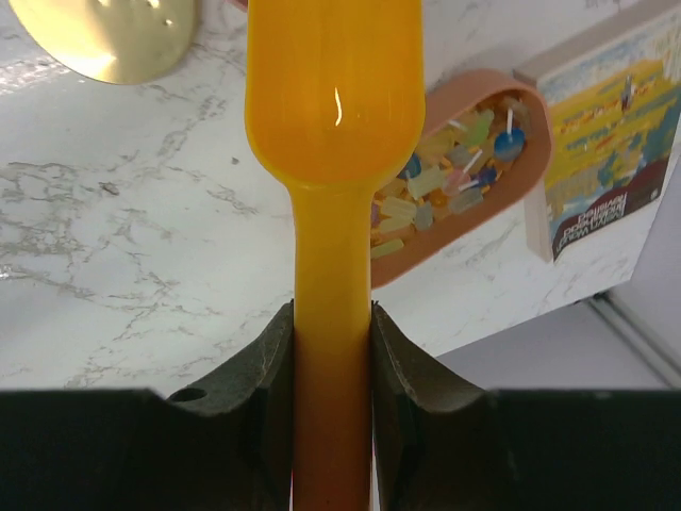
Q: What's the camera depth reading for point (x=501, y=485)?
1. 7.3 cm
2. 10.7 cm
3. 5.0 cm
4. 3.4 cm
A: 4. 3.4 cm
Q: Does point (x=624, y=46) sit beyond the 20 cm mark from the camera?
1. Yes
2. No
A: 1. Yes
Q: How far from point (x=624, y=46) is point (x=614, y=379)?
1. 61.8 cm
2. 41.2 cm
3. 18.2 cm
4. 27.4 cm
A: 2. 41.2 cm
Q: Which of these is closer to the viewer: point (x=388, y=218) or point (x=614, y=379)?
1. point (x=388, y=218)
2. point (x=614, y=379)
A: 1. point (x=388, y=218)
